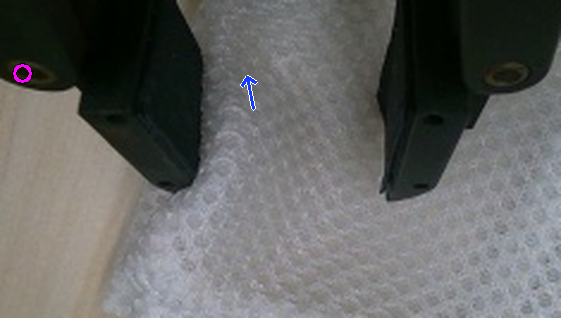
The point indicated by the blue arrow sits 9.2 cm from the camera.
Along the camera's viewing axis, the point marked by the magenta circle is 7.2 cm out.
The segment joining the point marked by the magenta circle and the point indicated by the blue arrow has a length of 3.5 cm.
